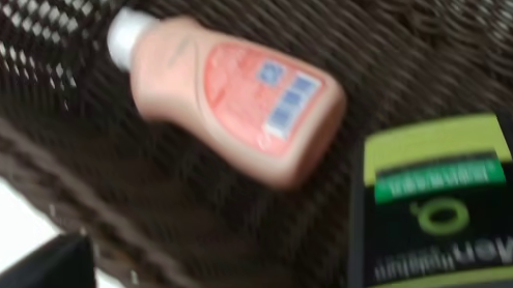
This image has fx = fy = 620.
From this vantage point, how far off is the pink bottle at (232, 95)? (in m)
About 0.252 meters

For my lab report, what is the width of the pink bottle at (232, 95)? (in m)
About 0.045 meters

